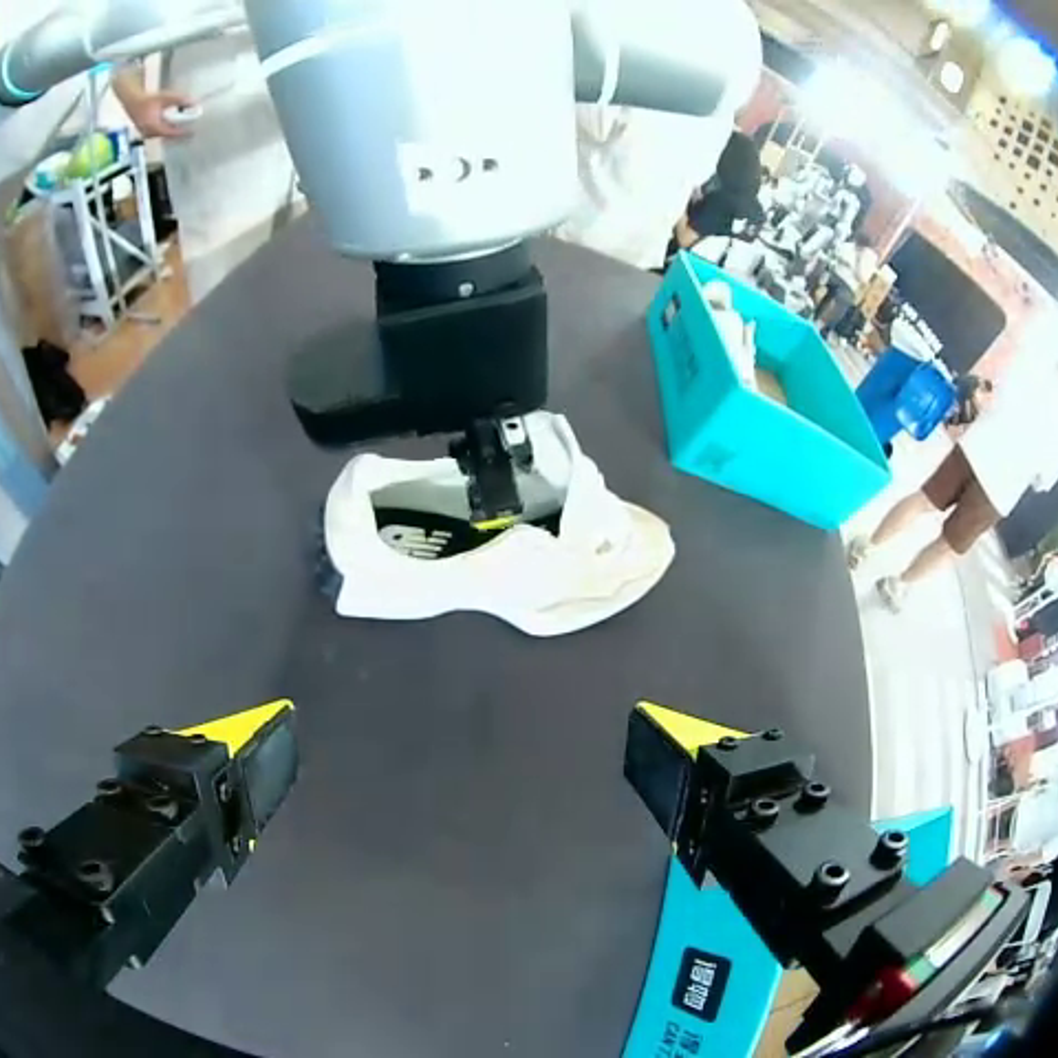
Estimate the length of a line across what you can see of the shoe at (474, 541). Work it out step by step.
Real size ≈ 22.0 cm
Opposite edges: (336, 575), (628, 504)
Apparent size = √((628 - 336)² + (575 - 504)²) = 301 px
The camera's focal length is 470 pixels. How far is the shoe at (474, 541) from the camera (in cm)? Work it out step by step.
Distance = focal length × real size / apparent size = 470 × 22.0 / 301 = 34.4 cm
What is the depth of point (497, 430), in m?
0.201
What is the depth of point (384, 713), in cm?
31.5
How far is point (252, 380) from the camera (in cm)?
44.2
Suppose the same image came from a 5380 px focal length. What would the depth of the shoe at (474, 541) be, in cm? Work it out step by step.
Distance = focal length × real size / apparent size = 5380 × 22.0 / 301 = 393.2 cm
